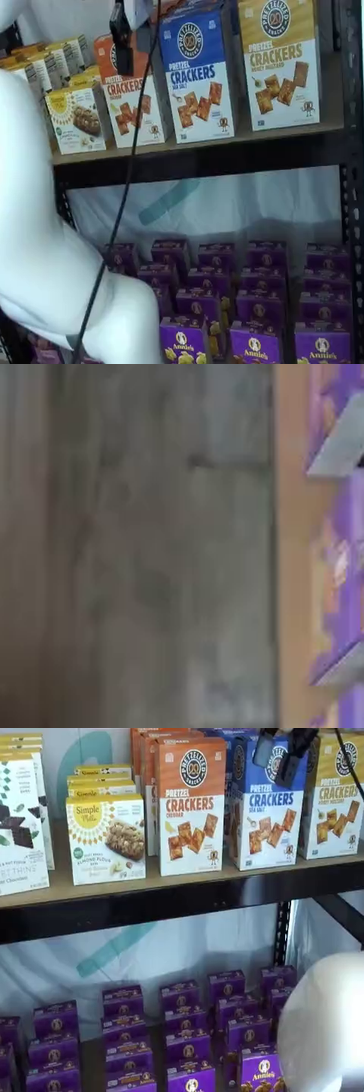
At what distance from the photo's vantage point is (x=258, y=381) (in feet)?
3.828

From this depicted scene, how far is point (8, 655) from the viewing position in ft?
3.495

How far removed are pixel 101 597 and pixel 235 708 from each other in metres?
0.171

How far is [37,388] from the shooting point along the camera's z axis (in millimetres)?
1149

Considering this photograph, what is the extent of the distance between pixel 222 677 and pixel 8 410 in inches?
13.74

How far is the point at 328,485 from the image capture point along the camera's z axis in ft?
3.518

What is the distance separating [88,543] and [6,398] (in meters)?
0.177

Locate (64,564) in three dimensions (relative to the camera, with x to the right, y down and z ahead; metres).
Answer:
(-0.115, 0.018, 1.096)

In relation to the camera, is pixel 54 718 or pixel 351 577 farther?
pixel 54 718

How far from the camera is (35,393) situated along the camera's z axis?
1148 millimetres

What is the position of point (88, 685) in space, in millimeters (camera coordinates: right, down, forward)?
(-90, 134, 1062)

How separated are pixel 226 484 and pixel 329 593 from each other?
9.94 inches

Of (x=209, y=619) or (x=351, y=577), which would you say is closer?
(x=351, y=577)

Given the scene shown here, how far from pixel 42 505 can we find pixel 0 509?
4.1cm

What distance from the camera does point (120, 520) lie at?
1113 millimetres

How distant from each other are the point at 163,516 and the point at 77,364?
0.613ft

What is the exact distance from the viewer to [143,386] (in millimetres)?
1157

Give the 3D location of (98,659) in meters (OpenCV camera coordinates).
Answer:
(-0.081, 0.110, 1.070)

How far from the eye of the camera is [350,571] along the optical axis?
851 mm

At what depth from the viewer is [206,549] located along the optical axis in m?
1.109
